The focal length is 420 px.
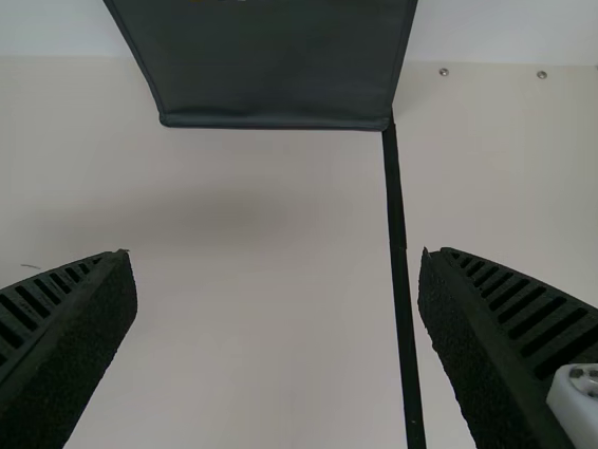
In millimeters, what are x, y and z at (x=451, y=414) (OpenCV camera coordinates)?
(146, 182, 387)

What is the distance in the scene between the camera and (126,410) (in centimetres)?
39.2

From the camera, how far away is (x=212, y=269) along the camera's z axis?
45.5 cm

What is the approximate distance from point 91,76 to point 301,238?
0.38 metres

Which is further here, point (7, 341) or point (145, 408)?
point (145, 408)

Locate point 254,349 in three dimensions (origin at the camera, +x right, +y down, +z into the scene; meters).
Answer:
(-0.045, 0.126, 0.417)

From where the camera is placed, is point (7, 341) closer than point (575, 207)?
Yes

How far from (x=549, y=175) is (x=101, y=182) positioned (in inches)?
21.60

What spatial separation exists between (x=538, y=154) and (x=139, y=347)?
52.1 centimetres

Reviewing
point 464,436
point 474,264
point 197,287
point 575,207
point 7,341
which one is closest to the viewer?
point 7,341

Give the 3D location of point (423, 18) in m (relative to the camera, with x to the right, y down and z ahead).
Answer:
(0.160, -0.265, 0.533)

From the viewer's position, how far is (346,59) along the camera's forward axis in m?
0.45

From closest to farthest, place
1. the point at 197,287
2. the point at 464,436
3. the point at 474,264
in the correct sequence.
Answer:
the point at 474,264 < the point at 464,436 < the point at 197,287

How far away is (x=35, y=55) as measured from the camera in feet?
1.97

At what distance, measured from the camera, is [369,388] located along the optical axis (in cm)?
39.9

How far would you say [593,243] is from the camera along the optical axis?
0.47m

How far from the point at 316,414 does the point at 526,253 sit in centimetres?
29.2

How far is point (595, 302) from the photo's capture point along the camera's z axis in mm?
436

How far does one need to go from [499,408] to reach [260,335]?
1.214 ft

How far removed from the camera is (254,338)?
42.1 centimetres

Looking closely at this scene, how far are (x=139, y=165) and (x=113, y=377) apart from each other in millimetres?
250

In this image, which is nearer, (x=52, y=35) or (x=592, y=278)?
(x=592, y=278)

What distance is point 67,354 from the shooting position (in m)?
0.08
